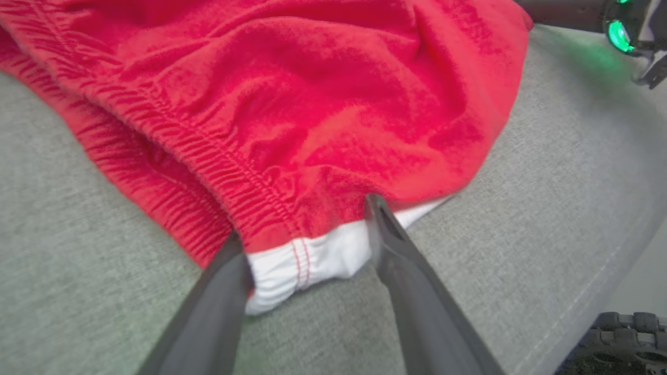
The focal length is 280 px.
Q: I need the actual distance from the spot at pixel (110,10) to the spot at pixel (275,374), not the on-screen one. Round it.
A: That's roughly 7 in.
Q: Compare the depth of the spot at pixel (469,116) and the spot at pixel (245,60); which is closer to the camera?
A: That would be the spot at pixel (245,60).
Q: The spot at pixel (275,374) — depth? Round it.
A: It's roughly 4 in from the lens.
Q: Looking at this photo, what's the depth of the spot at pixel (211,105)? Round it.
A: About 5 in.
Q: How far is the spot at pixel (72,94) from where the picture was taken? Round it.
A: 4 in from the camera.
Q: Depth reading at the spot at pixel (361,80)? Round it.
A: Estimated at 5 in.
Q: Depth of the spot at pixel (110,10) from the viewer? Round it.
A: Depth: 5 in.
